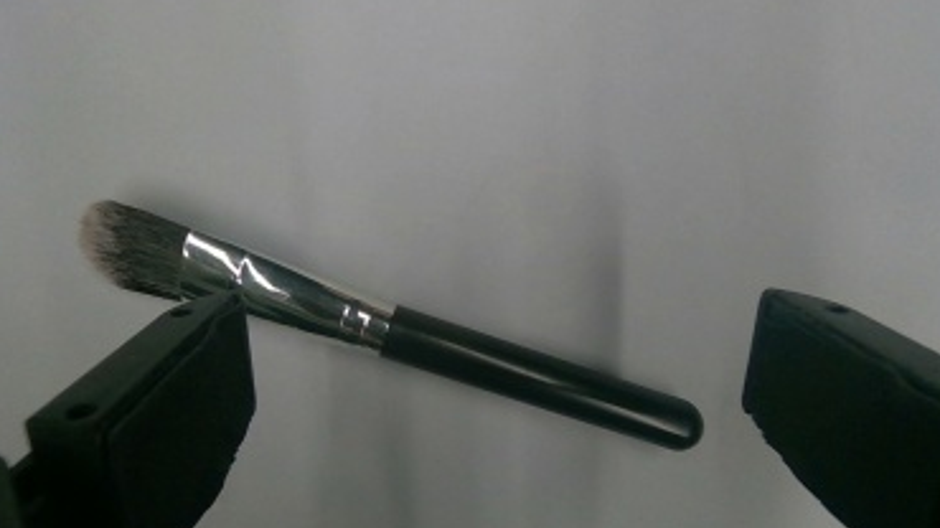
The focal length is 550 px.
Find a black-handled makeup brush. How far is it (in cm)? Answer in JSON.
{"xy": [420, 341], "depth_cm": 12.0}
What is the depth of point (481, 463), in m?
0.134
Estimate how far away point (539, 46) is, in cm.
12.1
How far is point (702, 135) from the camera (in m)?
0.124
